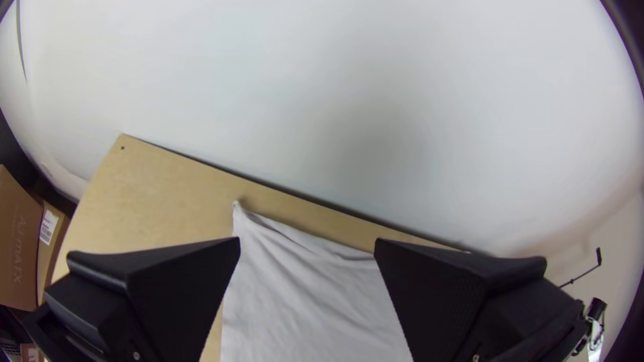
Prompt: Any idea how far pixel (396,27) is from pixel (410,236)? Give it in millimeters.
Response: 427 mm.

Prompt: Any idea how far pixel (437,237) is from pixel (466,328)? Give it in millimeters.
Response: 607 mm.

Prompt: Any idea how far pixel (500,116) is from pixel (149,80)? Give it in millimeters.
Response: 482 mm.

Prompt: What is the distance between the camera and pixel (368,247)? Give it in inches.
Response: 16.0 in.

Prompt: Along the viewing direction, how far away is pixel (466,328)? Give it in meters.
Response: 0.041 m.

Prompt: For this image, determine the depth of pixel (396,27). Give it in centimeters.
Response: 17.4 cm.

